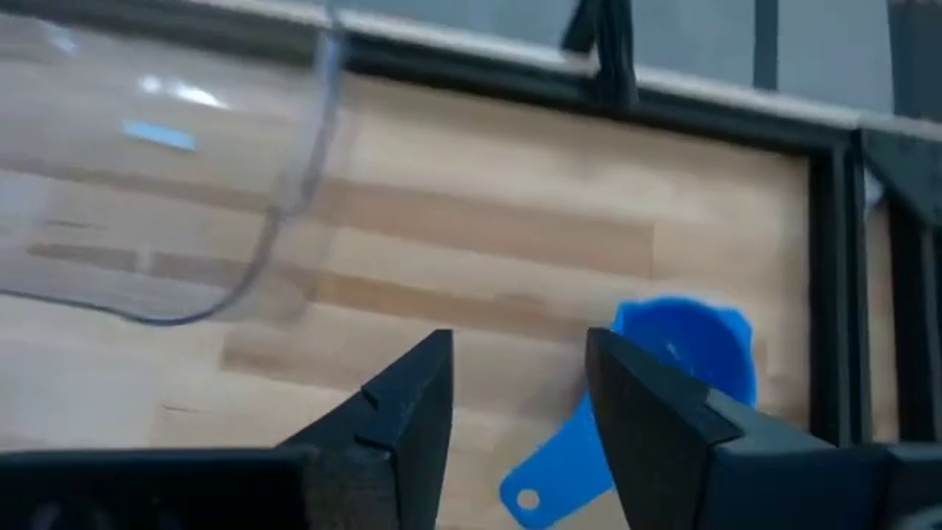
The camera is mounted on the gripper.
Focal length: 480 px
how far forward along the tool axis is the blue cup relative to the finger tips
Estimated 115 mm.
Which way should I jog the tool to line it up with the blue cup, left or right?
right
